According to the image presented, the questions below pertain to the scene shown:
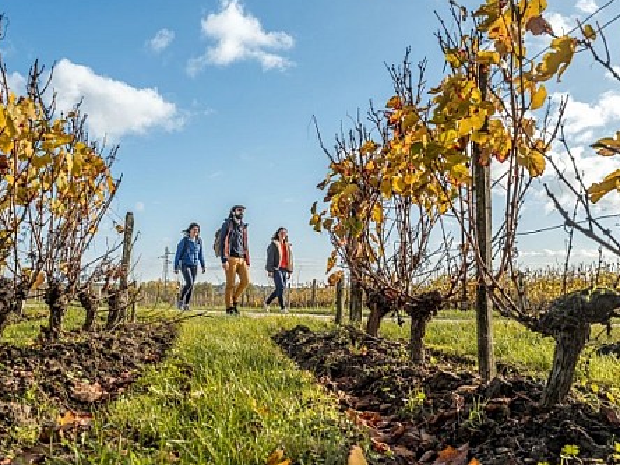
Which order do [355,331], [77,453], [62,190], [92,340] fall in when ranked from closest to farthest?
[77,453] → [62,190] → [92,340] → [355,331]

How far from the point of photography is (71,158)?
13.2 ft

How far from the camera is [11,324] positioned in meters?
8.56

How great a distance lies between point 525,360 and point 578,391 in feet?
5.56

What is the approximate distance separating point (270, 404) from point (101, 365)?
7.89 feet

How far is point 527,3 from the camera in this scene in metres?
2.41

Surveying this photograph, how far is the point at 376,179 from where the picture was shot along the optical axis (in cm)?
518

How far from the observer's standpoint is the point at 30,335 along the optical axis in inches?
273

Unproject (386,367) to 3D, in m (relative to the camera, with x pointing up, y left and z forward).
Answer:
(-1.07, -0.61, 4.22)

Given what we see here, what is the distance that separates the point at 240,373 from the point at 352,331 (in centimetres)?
312

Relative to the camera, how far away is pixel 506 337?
22.4 ft

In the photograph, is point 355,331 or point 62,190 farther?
point 355,331

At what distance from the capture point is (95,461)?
220 centimetres

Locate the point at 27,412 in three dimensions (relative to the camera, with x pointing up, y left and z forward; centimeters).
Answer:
(-100, 156, 311)

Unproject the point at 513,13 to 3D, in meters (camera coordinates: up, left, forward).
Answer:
(1.03, -0.96, 2.44)

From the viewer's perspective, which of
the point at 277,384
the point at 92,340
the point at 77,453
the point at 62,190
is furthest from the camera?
the point at 92,340

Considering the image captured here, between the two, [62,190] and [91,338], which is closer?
[62,190]

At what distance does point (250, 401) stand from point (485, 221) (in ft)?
6.30

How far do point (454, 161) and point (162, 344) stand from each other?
5.33m

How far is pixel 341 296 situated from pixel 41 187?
210 inches

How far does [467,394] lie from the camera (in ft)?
10.0

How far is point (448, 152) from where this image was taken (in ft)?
9.25

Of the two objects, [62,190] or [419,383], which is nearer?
[419,383]
